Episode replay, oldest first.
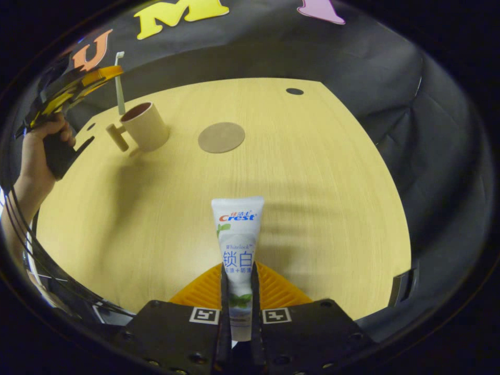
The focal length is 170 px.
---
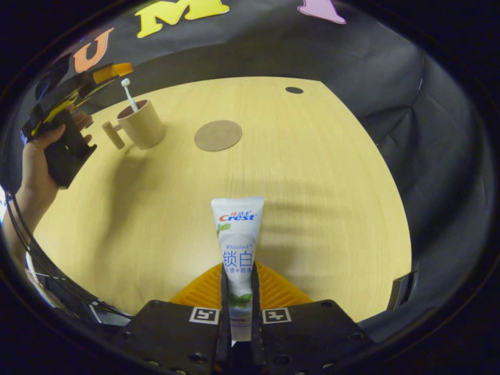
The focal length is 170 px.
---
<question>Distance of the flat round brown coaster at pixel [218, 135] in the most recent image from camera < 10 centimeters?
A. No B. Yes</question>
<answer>A</answer>
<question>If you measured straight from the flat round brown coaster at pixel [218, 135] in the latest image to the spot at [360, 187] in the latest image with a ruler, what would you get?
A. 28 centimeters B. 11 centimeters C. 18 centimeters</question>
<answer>A</answer>
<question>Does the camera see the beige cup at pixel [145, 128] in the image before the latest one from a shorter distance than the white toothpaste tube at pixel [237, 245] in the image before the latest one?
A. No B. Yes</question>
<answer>A</answer>
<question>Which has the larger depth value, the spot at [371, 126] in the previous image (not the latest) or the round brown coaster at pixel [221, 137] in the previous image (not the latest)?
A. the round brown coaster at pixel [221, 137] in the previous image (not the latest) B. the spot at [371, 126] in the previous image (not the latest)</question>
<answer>B</answer>
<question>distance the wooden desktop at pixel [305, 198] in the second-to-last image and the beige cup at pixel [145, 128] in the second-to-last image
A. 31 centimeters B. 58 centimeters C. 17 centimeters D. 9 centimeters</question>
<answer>A</answer>
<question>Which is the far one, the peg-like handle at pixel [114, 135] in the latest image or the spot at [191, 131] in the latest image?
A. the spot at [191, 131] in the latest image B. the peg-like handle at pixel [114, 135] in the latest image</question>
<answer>A</answer>
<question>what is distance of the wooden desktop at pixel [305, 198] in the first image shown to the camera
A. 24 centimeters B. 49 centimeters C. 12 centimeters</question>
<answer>A</answer>
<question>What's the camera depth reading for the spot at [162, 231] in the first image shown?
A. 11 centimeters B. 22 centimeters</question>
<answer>B</answer>
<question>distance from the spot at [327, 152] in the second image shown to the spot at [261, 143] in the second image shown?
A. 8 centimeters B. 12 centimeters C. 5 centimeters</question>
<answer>B</answer>
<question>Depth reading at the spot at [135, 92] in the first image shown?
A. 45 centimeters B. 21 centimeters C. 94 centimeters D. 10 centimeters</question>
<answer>A</answer>
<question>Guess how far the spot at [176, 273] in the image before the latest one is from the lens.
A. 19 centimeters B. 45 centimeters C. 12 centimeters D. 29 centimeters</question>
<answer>A</answer>
